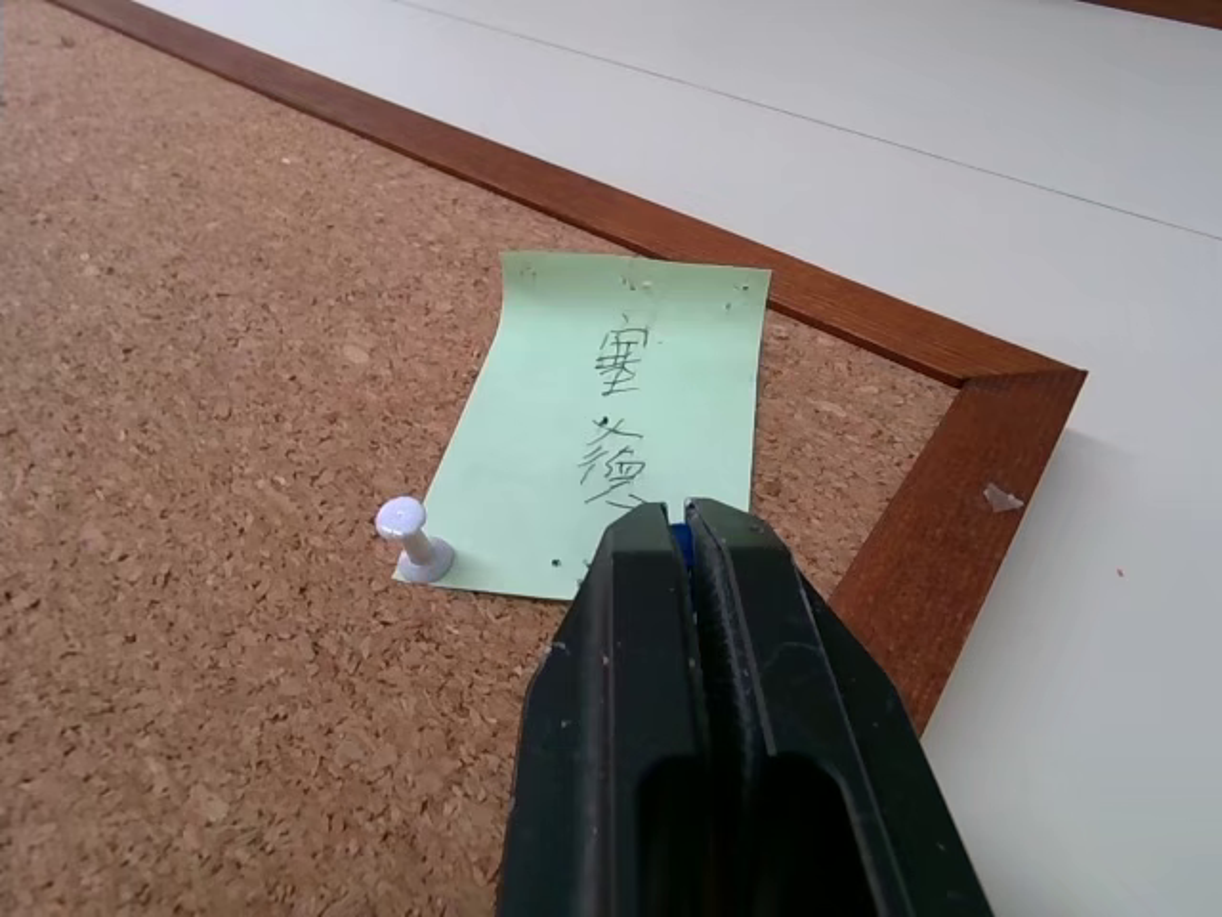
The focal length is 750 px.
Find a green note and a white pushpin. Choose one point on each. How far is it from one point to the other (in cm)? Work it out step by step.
Green note: pixel (613, 396), depth ≈ 13.8 cm
White pushpin: pixel (426, 558), depth ≈ 10.8 cm
Gap in the image plane ≈ 3.8 cm
Depth gap = 13.8 - 10.8 = 3.0 cm
Distance = sqrt(gap in the image plane^2 + depth gap^2) = sqrt(3.8^2 + 3.0^2) = 4.8 cm
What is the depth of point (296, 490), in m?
0.12
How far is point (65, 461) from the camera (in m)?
0.12
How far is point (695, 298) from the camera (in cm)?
15.3
